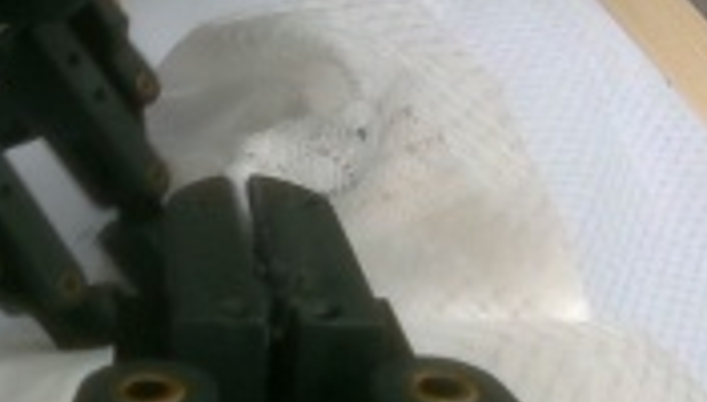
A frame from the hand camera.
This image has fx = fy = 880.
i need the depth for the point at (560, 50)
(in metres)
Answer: 0.409 metres.
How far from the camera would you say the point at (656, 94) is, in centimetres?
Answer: 41.6 centimetres.
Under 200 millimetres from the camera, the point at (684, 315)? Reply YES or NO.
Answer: NO.
